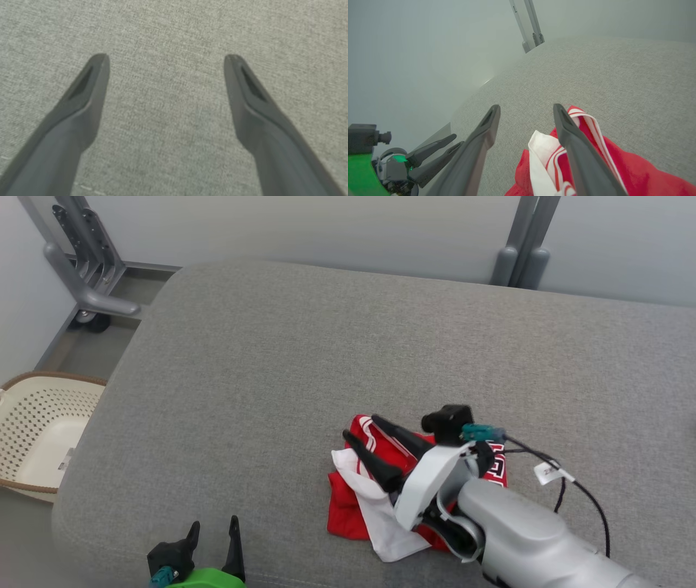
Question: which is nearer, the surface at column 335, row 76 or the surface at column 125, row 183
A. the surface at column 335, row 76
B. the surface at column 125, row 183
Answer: B

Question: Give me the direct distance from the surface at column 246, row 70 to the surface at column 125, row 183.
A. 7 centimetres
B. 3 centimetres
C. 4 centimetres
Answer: A

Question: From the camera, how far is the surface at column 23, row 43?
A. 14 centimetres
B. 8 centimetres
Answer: A

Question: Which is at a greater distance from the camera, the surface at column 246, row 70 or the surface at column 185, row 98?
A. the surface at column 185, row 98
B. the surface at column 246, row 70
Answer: A

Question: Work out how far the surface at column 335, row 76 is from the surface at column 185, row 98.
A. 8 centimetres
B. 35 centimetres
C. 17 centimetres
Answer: A

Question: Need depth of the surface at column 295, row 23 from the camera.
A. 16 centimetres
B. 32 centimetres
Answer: A

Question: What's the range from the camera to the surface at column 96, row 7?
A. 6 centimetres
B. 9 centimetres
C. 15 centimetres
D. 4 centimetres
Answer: C

